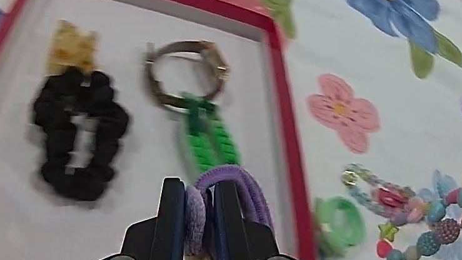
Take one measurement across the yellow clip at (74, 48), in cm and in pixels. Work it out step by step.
Physical size ≈ 3.1 cm
Edges: (49, 47), (96, 50)
Size in pixels = √((96 - 49)² + (50 - 47)²) = 47 px
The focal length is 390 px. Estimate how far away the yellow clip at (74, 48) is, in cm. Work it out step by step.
Distance = focal length × physical size / size in pixels = 390 × 3.1 / 47 = 25.7 cm
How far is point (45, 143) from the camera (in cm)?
19.9
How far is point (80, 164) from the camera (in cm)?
21.0
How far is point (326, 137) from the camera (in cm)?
30.4
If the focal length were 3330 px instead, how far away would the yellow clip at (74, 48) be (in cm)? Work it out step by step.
Distance = focal length × physical size / size in pixels = 3330 × 3.1 / 47 = 219.6 cm
